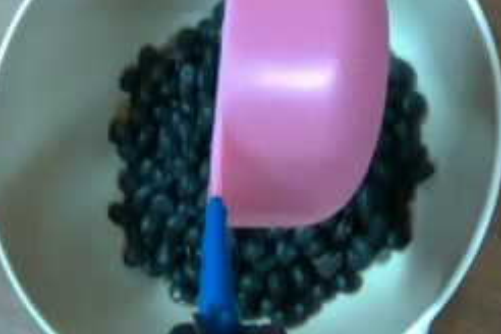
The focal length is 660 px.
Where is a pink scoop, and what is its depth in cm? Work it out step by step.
Location: (304, 37)
Edge pixels: (221, 64), (385, 79)
Size in pixels = √((385 - 221)² + (79 - 64)²) = 165 px
Actual size ≈ 3.3 cm
Distance = focal length · actual size / size in pixels = 660 · 3.3 / 165 = 13.2 cm
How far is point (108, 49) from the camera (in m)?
0.264
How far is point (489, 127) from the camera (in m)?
0.181
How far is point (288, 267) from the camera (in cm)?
23.7
